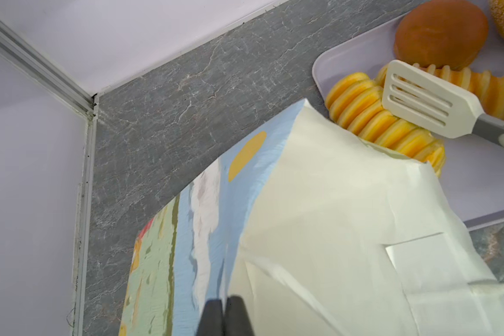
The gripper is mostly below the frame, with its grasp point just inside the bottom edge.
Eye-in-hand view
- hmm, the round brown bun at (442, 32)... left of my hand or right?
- right
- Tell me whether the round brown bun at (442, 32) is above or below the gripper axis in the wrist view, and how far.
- up: 51 millimeters
